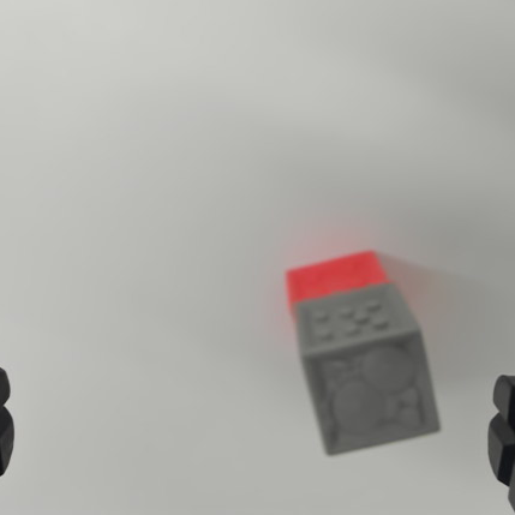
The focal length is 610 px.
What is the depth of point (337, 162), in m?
0.345
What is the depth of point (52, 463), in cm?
40.2
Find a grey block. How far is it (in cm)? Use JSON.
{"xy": [363, 349], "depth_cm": 26.4}
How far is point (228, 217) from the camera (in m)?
0.354
